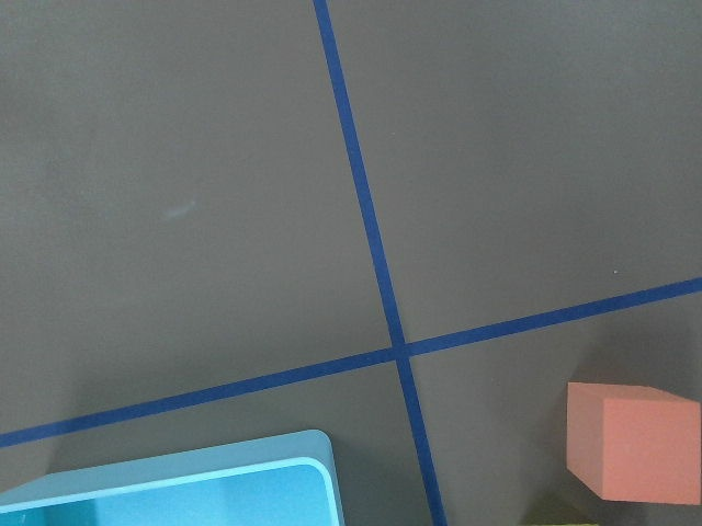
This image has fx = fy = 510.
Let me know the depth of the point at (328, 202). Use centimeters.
39.2 centimeters

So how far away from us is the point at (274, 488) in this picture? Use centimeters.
38.0 centimeters

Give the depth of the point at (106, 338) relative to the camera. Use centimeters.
39.2 centimeters

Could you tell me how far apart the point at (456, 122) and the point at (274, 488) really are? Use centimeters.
30.9 centimeters

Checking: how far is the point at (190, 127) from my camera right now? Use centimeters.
39.8 centimeters

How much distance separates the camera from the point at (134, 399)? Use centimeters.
38.8 centimeters

